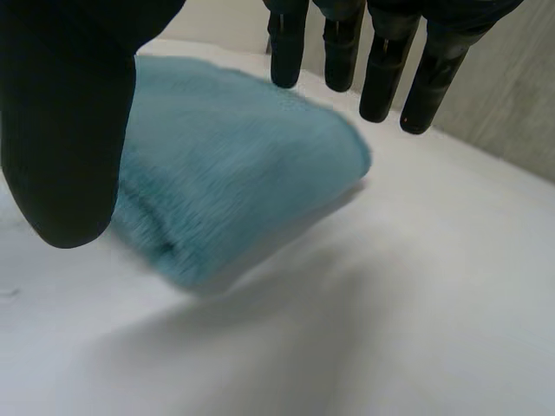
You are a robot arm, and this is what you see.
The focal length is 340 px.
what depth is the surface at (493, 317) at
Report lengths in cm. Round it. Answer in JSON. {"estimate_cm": 22}
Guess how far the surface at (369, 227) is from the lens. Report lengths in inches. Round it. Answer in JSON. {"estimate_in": 11}
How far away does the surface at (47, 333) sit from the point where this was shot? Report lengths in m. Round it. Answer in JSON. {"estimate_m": 0.14}
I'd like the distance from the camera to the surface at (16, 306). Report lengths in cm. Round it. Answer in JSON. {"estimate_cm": 15}
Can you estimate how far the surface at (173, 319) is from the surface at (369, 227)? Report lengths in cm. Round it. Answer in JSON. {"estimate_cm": 17}
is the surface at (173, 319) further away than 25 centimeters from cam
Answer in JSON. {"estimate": false}
